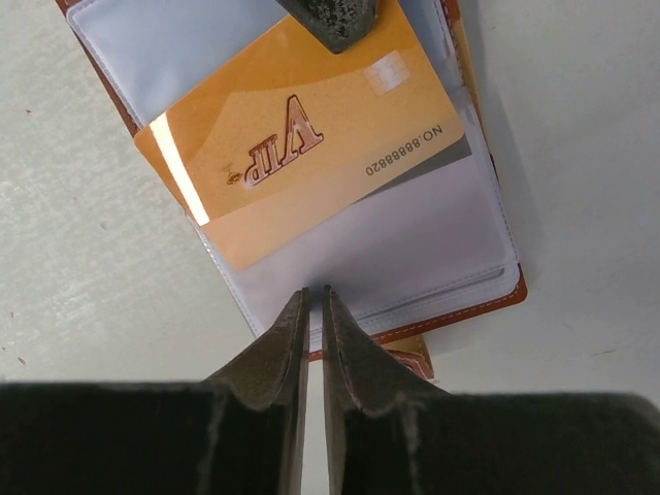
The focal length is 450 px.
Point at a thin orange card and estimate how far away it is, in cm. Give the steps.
Location: (307, 123)
Endpoints: (177, 196), (422, 48)
Apparent size = √((422 - 177)² + (196 - 48)²) = 286 px
Actual size ≈ 8.2 cm
Depth = focal length · actual size / apparent size = 450 · 8.2 / 286 = 12.9 cm
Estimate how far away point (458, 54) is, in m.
0.12
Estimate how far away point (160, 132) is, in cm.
12.7
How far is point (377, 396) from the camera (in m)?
0.07
